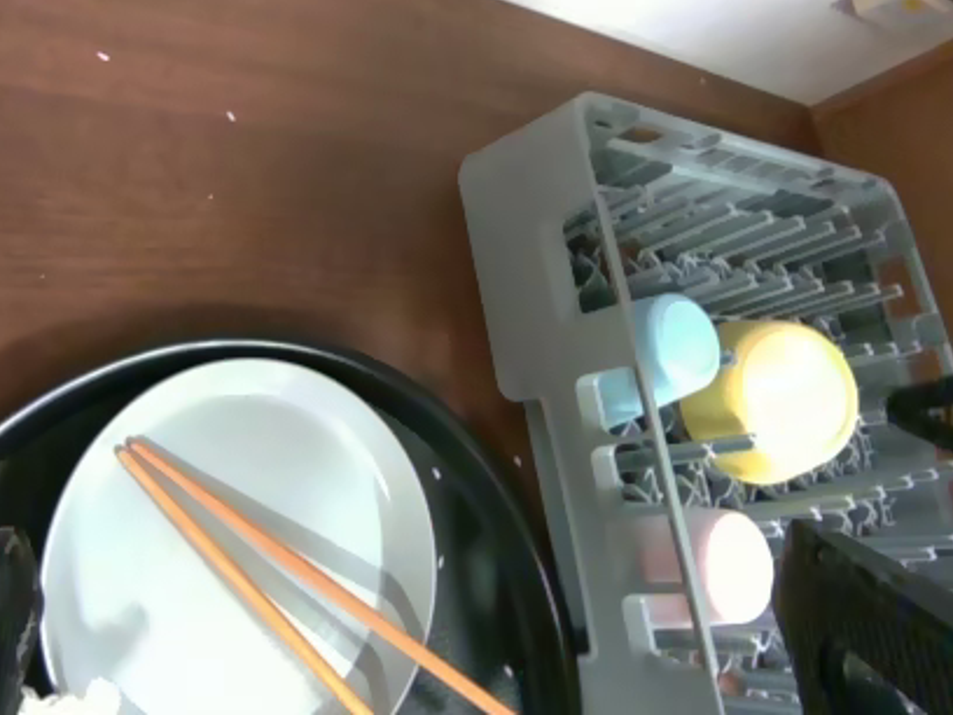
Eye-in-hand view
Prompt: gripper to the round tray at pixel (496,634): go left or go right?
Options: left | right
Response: right

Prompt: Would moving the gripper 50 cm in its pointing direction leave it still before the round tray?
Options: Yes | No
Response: No

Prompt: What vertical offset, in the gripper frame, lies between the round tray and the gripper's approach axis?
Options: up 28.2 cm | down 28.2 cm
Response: down 28.2 cm

